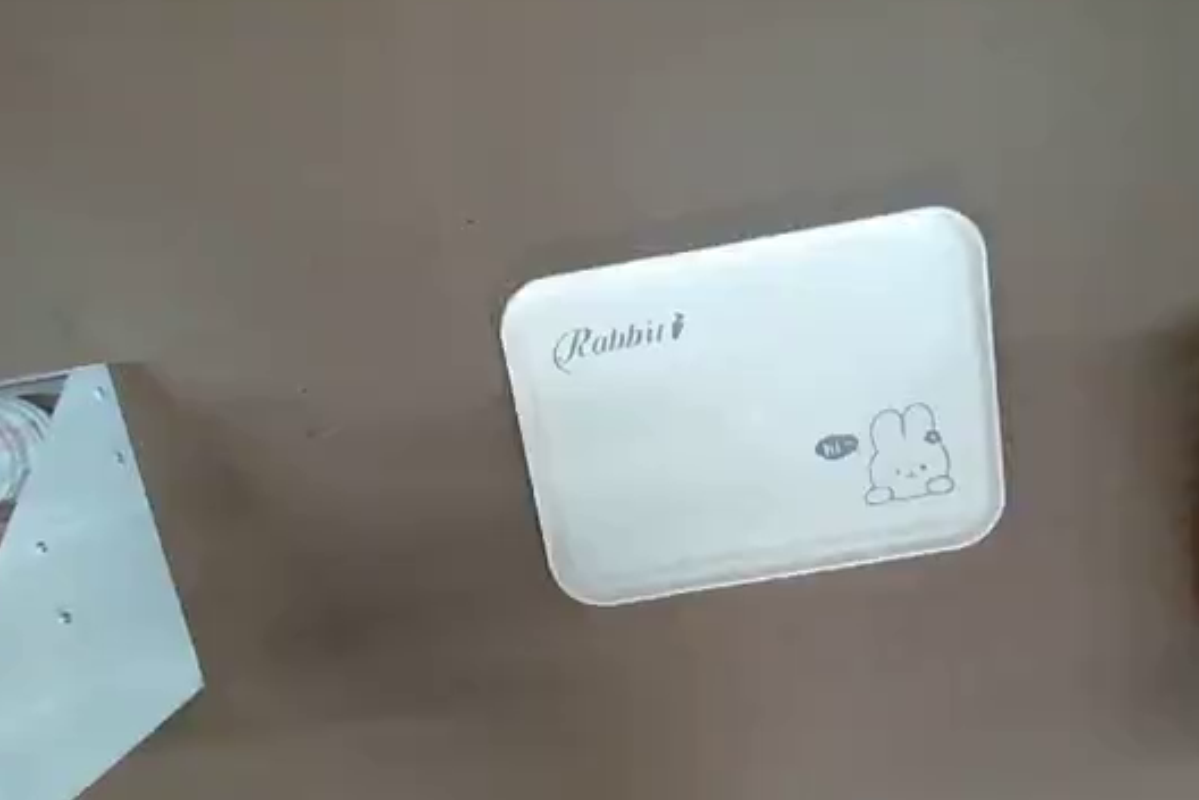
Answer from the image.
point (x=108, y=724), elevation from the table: 10 cm
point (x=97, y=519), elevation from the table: 6 cm
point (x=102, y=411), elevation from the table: 2 cm
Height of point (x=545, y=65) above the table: 0 cm
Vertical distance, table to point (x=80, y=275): 0 cm
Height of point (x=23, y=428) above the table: 4 cm
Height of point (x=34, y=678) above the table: 14 cm
